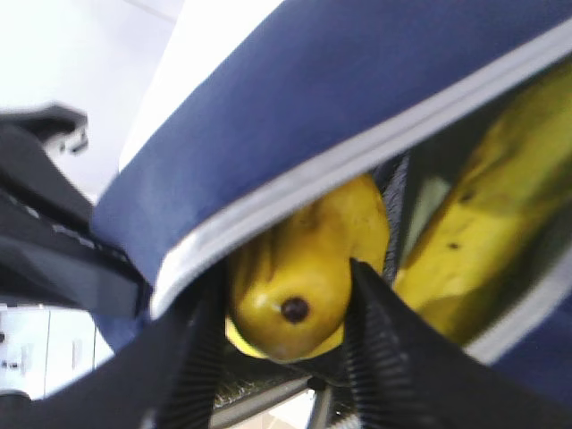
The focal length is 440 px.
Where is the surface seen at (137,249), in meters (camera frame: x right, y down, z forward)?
(-0.040, 0.014, 0.115)

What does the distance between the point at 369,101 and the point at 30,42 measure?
712mm

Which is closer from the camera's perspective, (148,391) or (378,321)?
(148,391)

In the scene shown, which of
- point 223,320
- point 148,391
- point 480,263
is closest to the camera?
point 148,391

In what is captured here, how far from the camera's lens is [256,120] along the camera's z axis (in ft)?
0.316

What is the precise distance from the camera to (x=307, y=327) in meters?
0.096

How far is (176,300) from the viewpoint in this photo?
0.094m

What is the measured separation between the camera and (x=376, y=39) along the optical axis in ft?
0.319

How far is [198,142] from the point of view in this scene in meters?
0.102

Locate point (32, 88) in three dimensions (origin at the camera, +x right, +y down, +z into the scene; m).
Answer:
(-0.417, -0.179, 0.723)

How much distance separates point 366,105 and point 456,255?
0.086 m

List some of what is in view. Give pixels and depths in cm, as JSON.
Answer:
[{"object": "pear", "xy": [295, 242], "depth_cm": 10.1}, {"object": "banana", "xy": [500, 179], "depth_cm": 14.9}, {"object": "bag", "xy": [357, 80], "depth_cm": 9.4}]

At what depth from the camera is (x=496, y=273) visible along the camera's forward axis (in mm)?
148

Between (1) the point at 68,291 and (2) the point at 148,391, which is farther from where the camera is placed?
(1) the point at 68,291

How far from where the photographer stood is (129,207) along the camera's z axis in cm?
12.1

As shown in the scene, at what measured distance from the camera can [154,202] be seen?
110mm

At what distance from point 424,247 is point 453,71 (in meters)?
0.088

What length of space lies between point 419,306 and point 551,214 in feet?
0.175
